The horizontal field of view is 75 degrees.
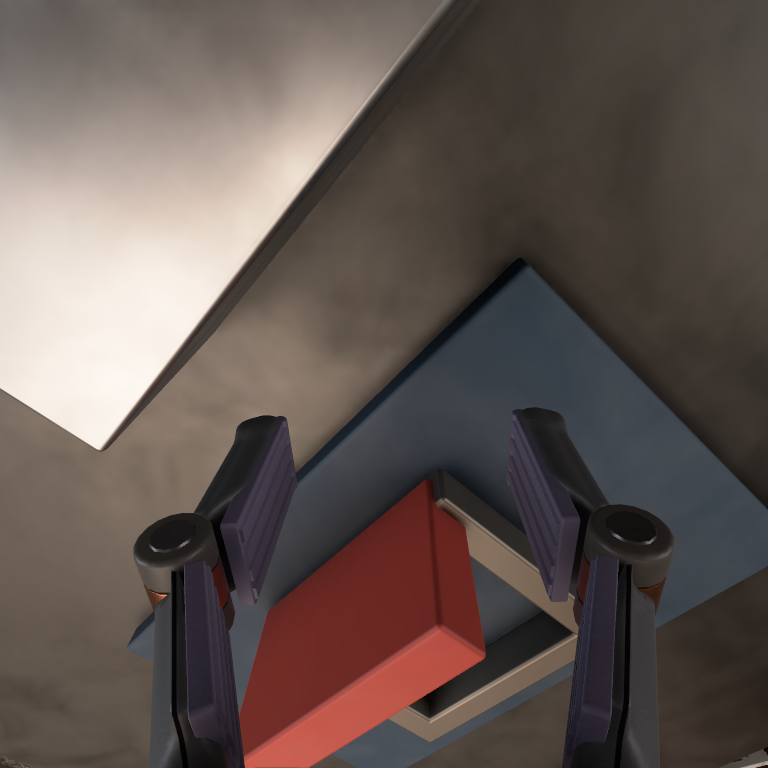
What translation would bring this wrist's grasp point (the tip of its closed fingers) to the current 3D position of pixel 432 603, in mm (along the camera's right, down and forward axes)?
(12, 48, 27)

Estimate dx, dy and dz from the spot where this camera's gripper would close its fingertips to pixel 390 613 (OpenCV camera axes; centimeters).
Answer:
(-0.2, 5.7, 4.1)

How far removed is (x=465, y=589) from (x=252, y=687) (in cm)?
11.4

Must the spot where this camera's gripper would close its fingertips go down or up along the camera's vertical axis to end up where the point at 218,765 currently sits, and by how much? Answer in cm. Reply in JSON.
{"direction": "down", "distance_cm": 3.0}

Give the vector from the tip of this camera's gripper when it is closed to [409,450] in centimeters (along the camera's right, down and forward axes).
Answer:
(0.7, 0.6, 8.5)

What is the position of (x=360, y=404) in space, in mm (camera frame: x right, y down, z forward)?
(-11, 9, 227)

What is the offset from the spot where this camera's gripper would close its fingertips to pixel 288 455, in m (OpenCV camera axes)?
(-0.031, -0.003, 0.005)

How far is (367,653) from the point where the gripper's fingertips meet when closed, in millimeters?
79

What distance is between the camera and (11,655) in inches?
12.45

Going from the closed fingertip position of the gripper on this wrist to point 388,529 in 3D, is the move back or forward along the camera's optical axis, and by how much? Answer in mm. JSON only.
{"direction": "forward", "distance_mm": 81}

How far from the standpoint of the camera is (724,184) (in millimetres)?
181

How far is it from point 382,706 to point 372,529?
71 millimetres

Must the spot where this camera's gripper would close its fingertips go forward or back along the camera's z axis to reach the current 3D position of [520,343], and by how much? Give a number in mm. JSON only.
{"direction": "forward", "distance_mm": 61}

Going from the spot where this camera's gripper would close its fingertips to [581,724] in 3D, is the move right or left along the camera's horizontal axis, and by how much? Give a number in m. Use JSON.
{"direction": "right", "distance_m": 0.023}

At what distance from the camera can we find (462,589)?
0.175 m

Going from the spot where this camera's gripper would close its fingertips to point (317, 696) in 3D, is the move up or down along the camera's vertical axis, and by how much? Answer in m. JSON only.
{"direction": "down", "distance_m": 0.088}

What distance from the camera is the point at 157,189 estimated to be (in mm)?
102

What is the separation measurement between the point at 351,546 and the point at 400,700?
0.073 metres

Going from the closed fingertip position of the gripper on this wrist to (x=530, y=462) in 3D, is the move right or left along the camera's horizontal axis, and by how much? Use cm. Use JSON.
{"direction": "right", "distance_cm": 3.1}

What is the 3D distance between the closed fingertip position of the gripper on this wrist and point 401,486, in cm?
9.7
